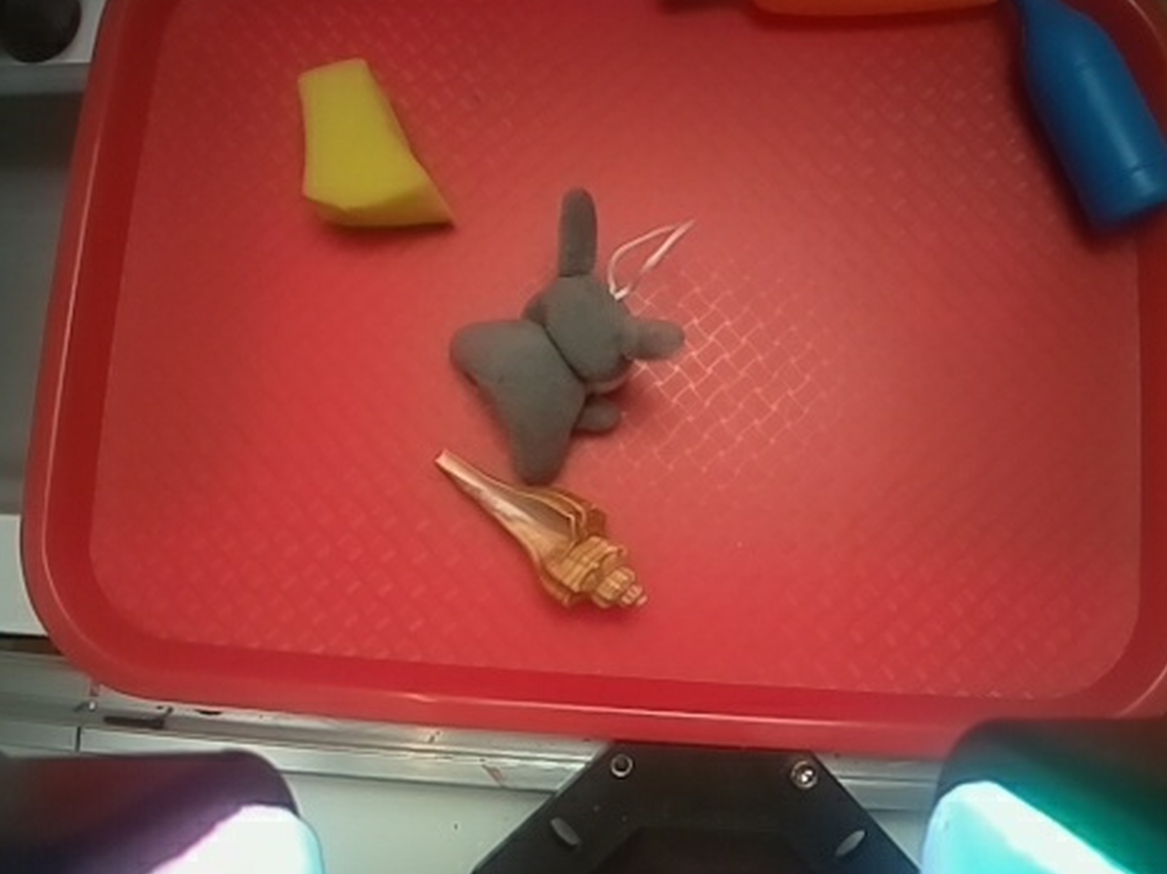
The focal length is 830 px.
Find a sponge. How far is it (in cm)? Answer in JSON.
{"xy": [368, 148], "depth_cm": 27.3}
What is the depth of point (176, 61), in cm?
31.2
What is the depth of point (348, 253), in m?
0.302
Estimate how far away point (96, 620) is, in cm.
28.5
